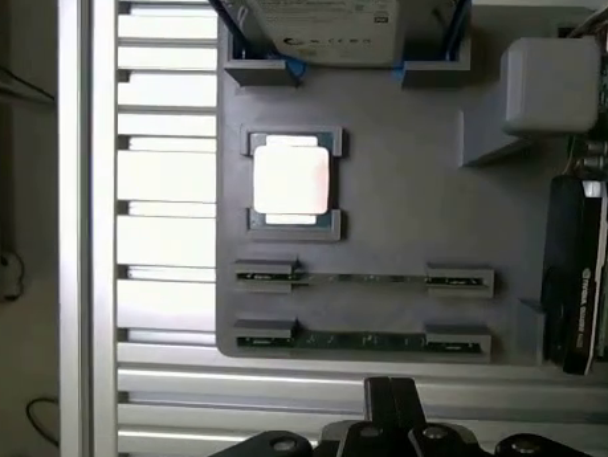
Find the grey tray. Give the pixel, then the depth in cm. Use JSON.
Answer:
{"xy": [391, 194], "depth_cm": 30.1}

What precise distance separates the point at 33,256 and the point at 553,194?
126.0cm

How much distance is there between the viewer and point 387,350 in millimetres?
303

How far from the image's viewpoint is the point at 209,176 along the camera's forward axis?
32.3 centimetres

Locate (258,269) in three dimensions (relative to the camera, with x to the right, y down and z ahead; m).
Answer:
(-0.024, 0.023, 0.289)

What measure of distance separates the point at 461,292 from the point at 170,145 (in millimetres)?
194

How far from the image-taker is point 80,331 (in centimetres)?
33.5

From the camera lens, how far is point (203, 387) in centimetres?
32.8

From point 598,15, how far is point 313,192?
0.526 ft

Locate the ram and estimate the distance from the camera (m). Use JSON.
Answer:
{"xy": [358, 341], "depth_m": 0.306}

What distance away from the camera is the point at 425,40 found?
252 mm

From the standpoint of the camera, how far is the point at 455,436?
0.347ft

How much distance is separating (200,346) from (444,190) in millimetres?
177

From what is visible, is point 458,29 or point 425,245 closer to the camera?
point 458,29

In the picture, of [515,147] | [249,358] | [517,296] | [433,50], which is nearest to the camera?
[515,147]

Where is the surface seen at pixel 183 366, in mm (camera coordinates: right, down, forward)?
(-75, 86, 330)

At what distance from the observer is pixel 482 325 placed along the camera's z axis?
0.296 m

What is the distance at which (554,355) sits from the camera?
245 millimetres

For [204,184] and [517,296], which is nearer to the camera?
[517,296]
